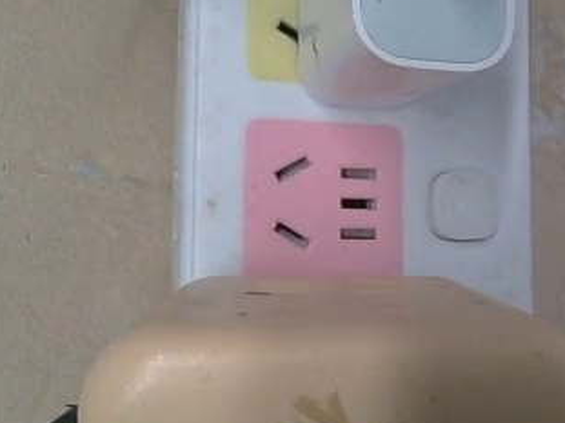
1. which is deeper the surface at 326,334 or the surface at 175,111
surface at 175,111
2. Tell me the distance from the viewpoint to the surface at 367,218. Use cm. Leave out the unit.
16.6
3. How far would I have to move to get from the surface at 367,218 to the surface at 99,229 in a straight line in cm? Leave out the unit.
6.8
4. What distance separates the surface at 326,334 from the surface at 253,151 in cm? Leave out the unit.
9.2
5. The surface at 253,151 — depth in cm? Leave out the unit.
16.6
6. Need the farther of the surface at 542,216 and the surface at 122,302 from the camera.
surface at 542,216
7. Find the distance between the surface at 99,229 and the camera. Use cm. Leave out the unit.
18.3
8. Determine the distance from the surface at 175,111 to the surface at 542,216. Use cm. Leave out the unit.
11.4
